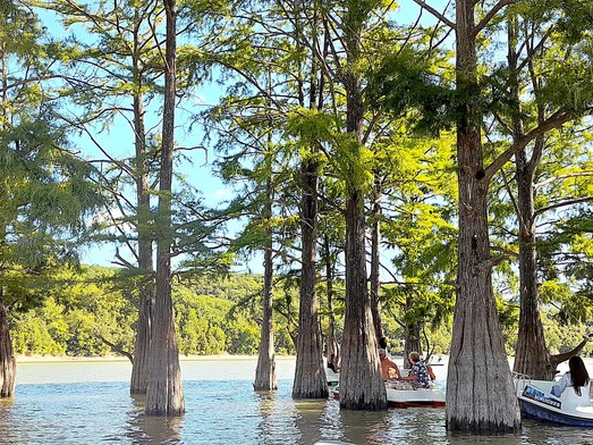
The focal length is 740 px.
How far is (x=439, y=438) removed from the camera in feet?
45.3

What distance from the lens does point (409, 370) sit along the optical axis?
918 inches

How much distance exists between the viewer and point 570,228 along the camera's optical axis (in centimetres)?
2042

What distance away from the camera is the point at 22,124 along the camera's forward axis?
14.1 metres

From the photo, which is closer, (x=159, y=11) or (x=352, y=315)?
(x=352, y=315)

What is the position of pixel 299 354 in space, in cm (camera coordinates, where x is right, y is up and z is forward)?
(11, -457, 2559)

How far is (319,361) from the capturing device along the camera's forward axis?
2570cm

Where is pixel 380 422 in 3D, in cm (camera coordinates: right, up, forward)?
(192, -459, 1702)

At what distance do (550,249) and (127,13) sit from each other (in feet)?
50.0

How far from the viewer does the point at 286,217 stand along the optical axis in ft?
87.2

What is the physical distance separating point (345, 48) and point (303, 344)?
10.2 m

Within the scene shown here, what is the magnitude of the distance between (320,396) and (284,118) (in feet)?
30.7

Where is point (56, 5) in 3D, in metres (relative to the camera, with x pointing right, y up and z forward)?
(-7.81, 7.05, 23.85)

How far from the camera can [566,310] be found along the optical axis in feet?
74.3

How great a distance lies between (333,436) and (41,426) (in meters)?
7.30

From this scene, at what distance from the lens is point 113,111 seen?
2630cm

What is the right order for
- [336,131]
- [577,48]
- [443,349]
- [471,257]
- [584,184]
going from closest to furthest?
[577,48] → [471,257] → [336,131] → [584,184] → [443,349]

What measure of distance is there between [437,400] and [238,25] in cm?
1257

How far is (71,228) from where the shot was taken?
13513mm

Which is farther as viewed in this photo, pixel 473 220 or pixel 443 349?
pixel 443 349

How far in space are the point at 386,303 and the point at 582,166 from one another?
430 inches

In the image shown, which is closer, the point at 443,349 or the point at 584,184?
the point at 584,184

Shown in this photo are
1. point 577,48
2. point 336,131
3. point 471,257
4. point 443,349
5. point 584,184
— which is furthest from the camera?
point 443,349
